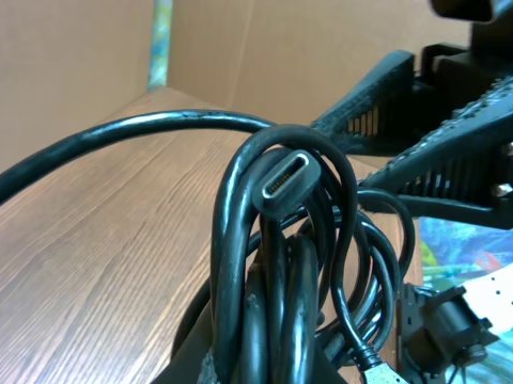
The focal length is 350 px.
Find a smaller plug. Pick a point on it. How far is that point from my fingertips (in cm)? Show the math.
Where the fingertips would meet: at (255, 315), depth ~ 9.5 cm
Smaller plug: at (284, 179), depth ~ 8.8 cm
Ahead = object depth - fingertip depth = 8.8 - 9.5 = -0.7 cm
Right of the fingertips ~ 0.8 cm
Down from the fingertips ~ -3.7 cm
Total distance = sqrt(ahead**2 + right**2 + down**2) = sqrt((-0.7)**2 + 0.8**2 + (-3.7)**2) = 3.8 cm
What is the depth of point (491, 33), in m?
0.17
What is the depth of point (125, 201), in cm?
66.8
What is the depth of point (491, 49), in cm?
17.7
